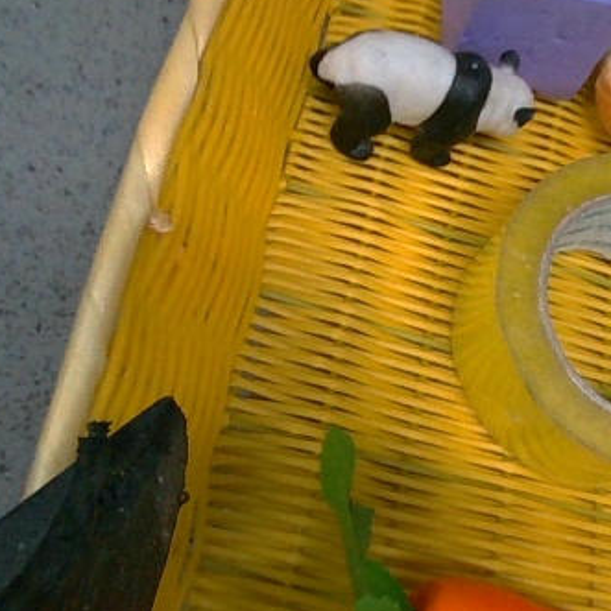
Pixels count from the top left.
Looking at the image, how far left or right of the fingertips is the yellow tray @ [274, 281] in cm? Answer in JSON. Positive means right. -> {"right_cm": -6.0}
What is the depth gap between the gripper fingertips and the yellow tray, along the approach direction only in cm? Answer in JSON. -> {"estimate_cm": 14.7}
